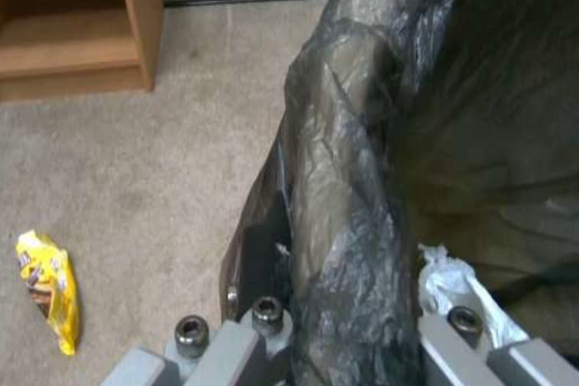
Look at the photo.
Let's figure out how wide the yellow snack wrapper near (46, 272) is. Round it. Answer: Best guess: 7 centimeters.
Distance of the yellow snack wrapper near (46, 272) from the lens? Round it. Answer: Somewhere near 60 centimeters.
